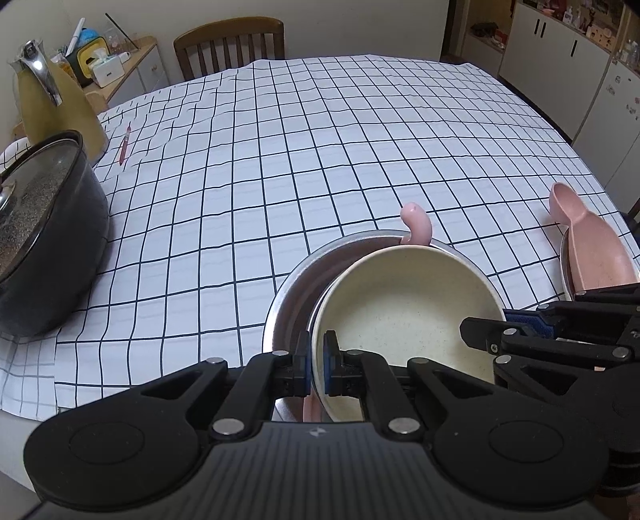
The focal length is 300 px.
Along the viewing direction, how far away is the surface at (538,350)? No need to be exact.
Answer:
9 cm
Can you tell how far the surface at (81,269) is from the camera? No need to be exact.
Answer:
25 cm
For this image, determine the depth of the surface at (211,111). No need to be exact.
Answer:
46 cm
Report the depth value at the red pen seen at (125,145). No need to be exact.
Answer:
42 cm
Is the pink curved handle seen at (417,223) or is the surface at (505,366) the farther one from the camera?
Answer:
the pink curved handle seen at (417,223)
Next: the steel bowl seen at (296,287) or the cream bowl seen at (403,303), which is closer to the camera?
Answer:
the cream bowl
